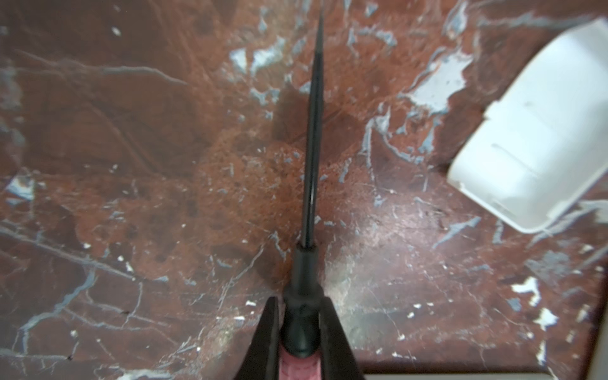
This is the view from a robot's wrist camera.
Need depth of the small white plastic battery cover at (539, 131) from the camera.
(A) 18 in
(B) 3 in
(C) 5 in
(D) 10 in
(B)

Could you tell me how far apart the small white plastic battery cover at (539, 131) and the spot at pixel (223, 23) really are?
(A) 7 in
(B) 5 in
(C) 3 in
(B)

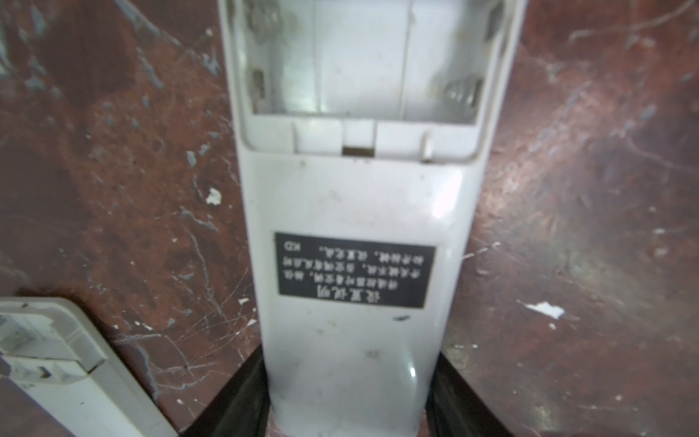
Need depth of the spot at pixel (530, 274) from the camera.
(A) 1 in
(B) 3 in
(B)

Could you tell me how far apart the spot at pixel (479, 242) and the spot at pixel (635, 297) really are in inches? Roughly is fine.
2 in.

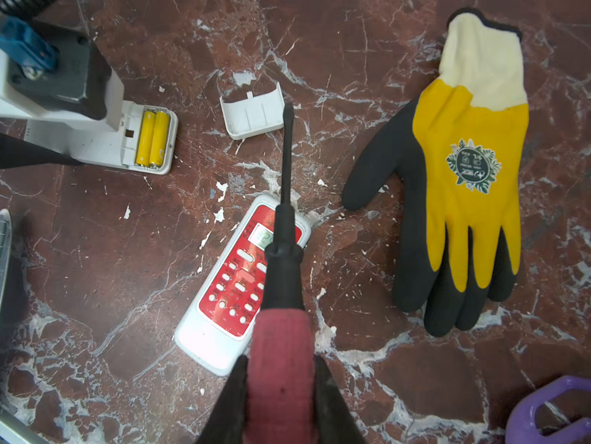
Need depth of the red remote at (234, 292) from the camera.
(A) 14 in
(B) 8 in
(B)

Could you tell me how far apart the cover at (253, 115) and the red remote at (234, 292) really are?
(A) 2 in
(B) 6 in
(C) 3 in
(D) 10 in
(B)

